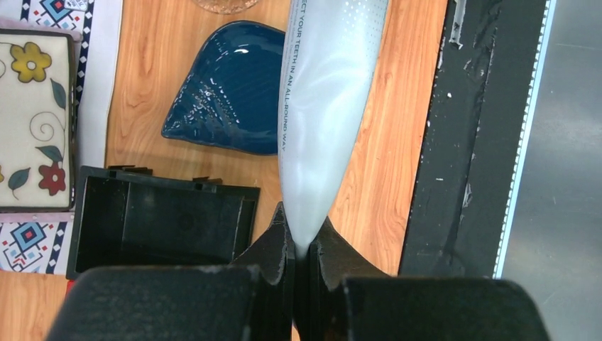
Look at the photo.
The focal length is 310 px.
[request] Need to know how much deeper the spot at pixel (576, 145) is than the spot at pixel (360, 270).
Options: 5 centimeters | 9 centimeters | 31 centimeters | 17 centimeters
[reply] 31 centimeters
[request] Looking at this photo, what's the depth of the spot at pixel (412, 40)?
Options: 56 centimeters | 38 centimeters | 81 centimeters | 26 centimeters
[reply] 38 centimeters
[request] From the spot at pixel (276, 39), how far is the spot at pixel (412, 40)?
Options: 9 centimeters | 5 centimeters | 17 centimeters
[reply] 17 centimeters
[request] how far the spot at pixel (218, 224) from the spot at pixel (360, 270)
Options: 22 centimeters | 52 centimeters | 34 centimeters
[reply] 34 centimeters
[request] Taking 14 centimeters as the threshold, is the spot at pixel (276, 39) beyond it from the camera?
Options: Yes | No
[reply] Yes
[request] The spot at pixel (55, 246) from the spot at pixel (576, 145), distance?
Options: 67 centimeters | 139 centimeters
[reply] 67 centimeters
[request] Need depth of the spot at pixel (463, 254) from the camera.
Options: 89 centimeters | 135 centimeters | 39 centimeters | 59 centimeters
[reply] 39 centimeters
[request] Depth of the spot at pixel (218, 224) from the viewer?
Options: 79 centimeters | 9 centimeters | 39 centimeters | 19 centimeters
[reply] 39 centimeters
